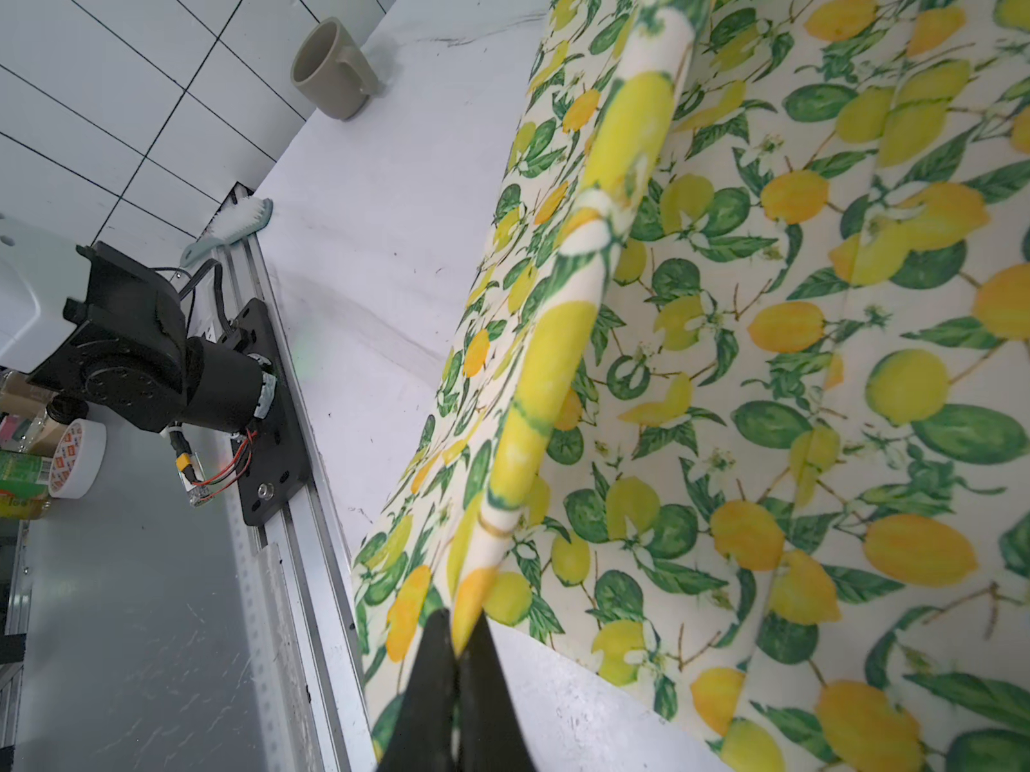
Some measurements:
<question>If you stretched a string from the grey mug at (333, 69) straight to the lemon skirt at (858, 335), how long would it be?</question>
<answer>Around 41.3 cm.</answer>
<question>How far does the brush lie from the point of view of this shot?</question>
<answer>47.7 cm from the camera.</answer>
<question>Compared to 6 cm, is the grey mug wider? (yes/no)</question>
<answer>Yes</answer>
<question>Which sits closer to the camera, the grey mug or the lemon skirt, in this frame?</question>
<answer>Should be the lemon skirt.</answer>
